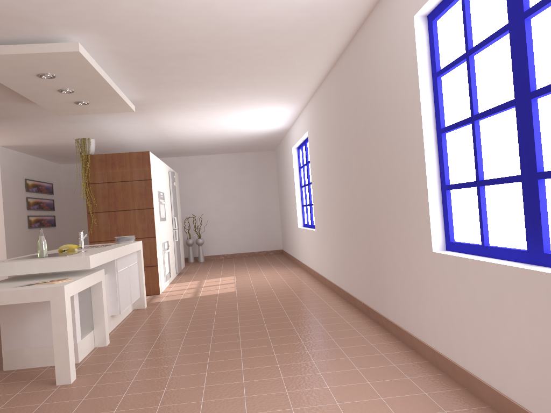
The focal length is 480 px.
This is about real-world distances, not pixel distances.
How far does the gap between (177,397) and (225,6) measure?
2598 mm

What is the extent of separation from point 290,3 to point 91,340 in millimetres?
3069

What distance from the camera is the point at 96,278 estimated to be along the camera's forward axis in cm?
388

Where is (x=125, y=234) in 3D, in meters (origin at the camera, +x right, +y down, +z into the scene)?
(-2.07, 0.39, 6.59)

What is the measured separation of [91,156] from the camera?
258 inches

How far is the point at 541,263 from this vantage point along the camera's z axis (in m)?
2.00

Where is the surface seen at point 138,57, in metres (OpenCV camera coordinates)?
(-1.23, -1.34, 4.29)

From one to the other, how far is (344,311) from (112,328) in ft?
7.42

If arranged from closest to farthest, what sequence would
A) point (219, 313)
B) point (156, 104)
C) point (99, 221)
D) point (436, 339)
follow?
point (436, 339), point (219, 313), point (156, 104), point (99, 221)

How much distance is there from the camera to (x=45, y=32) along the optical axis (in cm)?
358

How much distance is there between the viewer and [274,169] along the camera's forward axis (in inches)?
454

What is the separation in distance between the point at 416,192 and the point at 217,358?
181 cm

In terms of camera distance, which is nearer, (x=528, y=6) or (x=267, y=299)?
(x=528, y=6)

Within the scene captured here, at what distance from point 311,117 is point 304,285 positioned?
2273mm

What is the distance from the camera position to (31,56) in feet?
12.0

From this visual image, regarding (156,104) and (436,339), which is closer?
(436,339)

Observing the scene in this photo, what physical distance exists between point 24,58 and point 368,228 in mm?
3111

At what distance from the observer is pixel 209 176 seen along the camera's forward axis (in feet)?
37.4

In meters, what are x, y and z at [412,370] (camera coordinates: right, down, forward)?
(0.83, 0.99, 2.90)

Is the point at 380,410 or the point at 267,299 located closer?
the point at 380,410

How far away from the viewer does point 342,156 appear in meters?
4.93

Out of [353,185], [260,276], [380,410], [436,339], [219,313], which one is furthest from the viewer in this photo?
[260,276]

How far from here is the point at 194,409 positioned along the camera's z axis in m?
2.56
